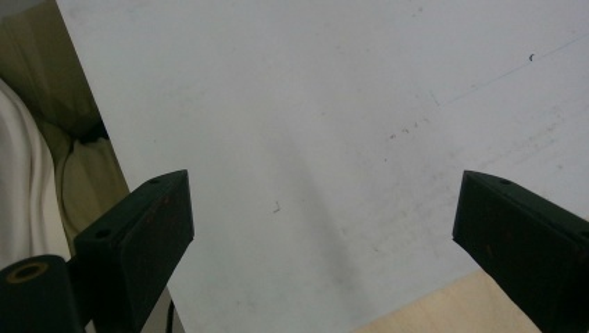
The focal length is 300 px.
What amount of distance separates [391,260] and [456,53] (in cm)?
17.3

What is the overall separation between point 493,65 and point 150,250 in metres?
0.276

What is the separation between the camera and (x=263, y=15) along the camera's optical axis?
0.831ft

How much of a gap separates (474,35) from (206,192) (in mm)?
251

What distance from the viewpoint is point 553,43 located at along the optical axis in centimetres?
24.1

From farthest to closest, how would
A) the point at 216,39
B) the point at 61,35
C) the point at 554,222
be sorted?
the point at 61,35, the point at 216,39, the point at 554,222

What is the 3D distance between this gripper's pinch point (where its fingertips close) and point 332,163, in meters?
0.125

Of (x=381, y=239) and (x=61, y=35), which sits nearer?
(x=381, y=239)

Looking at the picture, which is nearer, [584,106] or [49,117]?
[584,106]

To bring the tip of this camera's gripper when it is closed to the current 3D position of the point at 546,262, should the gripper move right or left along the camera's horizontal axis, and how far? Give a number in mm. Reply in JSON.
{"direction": "right", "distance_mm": 47}

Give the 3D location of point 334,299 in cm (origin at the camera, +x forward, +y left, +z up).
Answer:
(22.1, -3.0, -9.8)

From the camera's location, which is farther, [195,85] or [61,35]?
[61,35]

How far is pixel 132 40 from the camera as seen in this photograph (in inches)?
10.06

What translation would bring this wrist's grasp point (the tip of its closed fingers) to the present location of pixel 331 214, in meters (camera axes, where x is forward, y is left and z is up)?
(0.118, -0.020, -0.030)

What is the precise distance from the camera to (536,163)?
228 mm

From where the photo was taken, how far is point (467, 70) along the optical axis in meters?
0.241

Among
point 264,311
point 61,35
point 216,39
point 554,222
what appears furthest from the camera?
point 61,35

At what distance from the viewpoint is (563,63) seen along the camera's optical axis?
0.781 feet

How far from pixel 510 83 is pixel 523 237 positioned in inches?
8.63

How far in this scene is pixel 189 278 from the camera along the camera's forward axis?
0.228m

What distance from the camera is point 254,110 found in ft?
0.799

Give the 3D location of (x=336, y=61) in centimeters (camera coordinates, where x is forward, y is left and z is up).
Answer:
(24.6, -3.5, 8.5)

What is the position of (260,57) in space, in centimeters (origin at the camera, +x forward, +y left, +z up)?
(24.9, 2.8, 9.0)

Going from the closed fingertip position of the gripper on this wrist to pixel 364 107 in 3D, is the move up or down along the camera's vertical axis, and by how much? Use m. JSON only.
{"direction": "up", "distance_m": 0.053}

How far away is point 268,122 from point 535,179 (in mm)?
208

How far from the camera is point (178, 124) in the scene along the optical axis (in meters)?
0.245

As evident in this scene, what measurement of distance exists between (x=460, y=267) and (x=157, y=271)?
219mm
